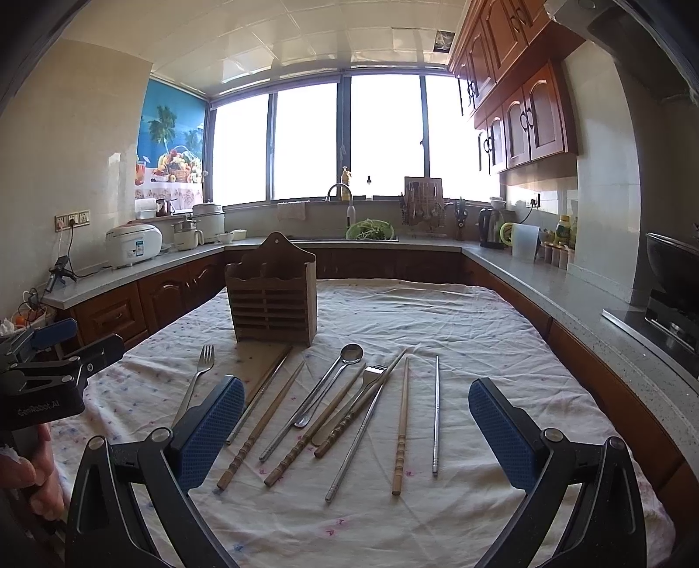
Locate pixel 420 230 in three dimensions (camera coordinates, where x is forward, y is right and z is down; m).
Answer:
(1.723, 0.439, -0.464)

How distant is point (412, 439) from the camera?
24.4 centimetres

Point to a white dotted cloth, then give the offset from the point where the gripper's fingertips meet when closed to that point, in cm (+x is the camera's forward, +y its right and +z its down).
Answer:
(437, 315), offset (43.7, 17.6, -0.3)

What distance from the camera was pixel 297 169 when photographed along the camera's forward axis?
2.062 meters

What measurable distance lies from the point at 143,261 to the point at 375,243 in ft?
4.274

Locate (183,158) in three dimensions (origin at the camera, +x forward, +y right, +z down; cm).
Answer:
(173.7, -148.2, -122.3)

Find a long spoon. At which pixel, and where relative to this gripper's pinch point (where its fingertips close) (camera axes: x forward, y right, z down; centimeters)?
[325,391], offset (19.6, -3.8, 7.9)

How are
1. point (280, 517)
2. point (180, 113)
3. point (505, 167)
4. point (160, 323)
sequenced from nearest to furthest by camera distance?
point (280, 517) < point (160, 323) < point (505, 167) < point (180, 113)

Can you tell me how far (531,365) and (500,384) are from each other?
0.286 feet

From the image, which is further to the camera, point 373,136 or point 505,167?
point 373,136

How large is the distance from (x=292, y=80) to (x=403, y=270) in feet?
6.502

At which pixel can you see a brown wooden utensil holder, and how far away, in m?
(273, 298), 0.418 m

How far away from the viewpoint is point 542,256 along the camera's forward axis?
101.2 cm

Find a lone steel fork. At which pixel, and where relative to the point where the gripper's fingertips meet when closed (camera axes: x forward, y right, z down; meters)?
[195,380], offset (0.193, -0.227, 0.078)

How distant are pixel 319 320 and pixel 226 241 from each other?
1434 mm

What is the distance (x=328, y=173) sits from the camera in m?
2.032

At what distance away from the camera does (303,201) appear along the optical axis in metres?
2.075

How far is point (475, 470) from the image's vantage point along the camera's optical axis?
0.631 feet

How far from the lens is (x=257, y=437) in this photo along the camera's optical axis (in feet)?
0.793

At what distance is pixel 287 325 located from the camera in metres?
0.432

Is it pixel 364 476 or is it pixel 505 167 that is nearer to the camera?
pixel 364 476
